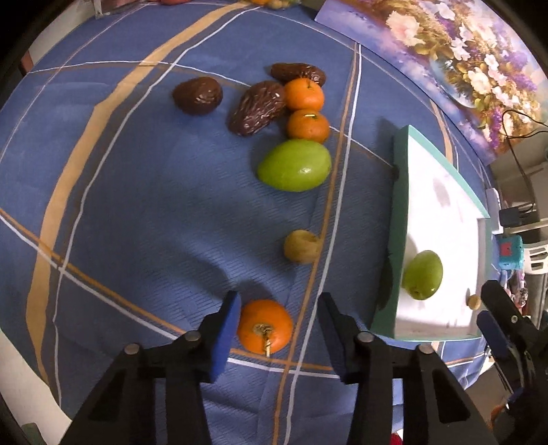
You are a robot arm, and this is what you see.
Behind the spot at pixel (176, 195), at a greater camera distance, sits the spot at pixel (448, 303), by 7.7cm.
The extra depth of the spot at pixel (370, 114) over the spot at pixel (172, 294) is 8.0cm.
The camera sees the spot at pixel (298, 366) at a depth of 14.3cm.
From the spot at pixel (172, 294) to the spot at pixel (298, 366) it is 10.9cm.
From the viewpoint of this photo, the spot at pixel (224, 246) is 14.0cm away.
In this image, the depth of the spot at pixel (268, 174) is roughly 13.6cm.
